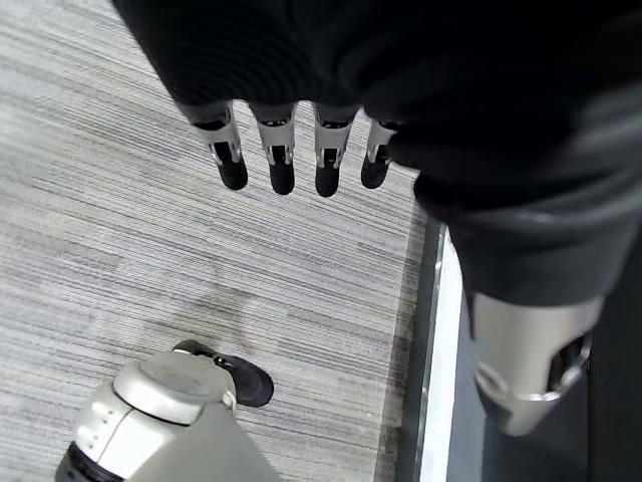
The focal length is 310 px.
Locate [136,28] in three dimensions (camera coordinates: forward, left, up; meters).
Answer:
(0.057, 0.035, 0.042)

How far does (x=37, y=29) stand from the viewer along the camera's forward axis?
62.7 centimetres

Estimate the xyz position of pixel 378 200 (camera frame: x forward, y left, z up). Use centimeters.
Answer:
(76.1, -12.5, 14.1)

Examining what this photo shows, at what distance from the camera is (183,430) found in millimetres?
195

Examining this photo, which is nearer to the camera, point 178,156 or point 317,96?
point 317,96

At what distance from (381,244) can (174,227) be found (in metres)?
0.45

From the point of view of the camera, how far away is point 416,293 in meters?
0.73

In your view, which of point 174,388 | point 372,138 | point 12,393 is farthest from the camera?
point 12,393

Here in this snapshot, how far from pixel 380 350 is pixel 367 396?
0.309 feet

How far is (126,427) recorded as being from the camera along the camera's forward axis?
19.6 centimetres

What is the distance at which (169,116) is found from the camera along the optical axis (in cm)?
66.4

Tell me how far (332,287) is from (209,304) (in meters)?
0.25

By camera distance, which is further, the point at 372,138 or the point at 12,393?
the point at 12,393

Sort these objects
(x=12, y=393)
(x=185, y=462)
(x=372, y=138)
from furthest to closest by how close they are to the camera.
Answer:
(x=12, y=393) > (x=185, y=462) > (x=372, y=138)

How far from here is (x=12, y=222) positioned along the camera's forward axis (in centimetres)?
53.8

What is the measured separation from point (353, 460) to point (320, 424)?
0.10m

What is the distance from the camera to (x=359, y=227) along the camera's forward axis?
0.73 meters

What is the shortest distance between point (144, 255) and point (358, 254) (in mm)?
430

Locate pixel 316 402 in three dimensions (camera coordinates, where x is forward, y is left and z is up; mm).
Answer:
(612, 21, -281)

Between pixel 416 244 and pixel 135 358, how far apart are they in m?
0.62

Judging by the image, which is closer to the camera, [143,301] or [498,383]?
[498,383]

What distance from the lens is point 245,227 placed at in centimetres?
65.4

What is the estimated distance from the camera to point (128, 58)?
669 millimetres
